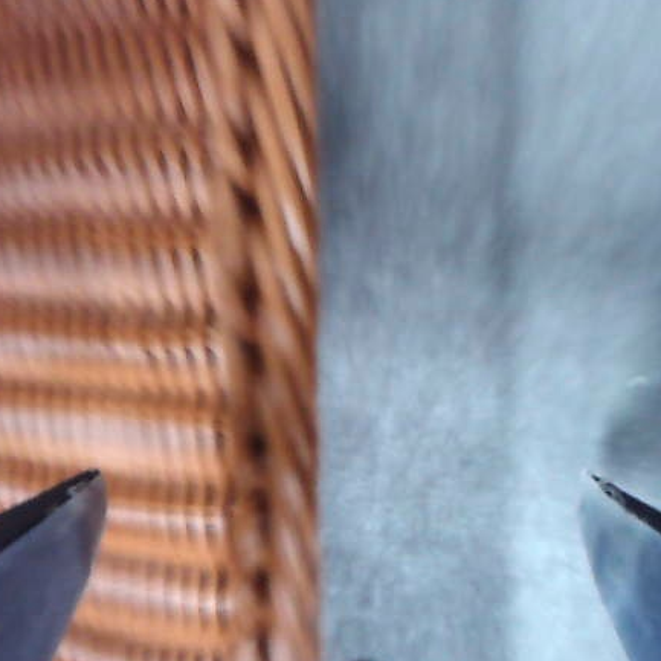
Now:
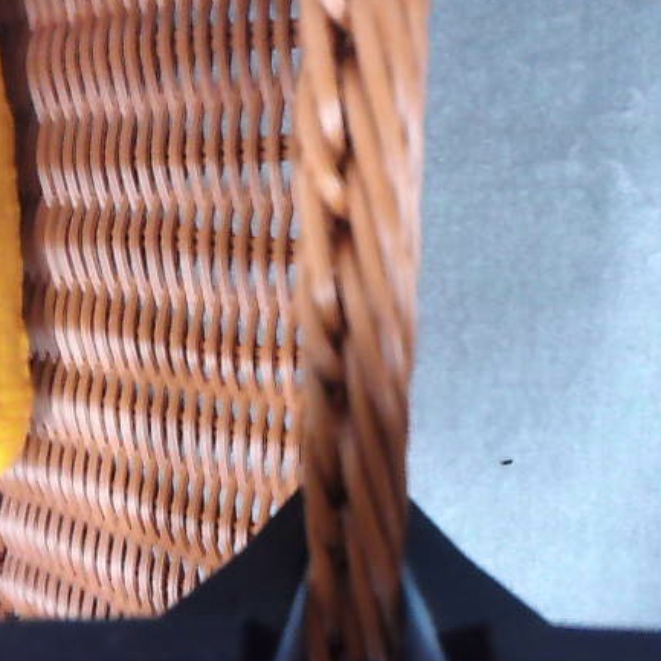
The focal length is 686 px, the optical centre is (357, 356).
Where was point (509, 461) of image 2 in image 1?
out of view
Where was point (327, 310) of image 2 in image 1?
moved
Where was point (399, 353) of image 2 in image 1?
moved
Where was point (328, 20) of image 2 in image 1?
moved
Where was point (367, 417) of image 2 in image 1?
moved
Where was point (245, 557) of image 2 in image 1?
on the gripper
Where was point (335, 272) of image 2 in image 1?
moved
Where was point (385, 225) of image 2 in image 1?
moved
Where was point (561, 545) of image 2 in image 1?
out of view
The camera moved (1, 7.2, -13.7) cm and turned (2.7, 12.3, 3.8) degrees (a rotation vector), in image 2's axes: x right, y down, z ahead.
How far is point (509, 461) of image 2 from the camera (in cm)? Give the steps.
Match in image 1: out of view, so can't triangulate
Depth ≈ 29.9 cm
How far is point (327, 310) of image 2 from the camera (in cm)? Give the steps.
Match in image 1: it moved, so can't triangulate
Depth ≈ 8.9 cm
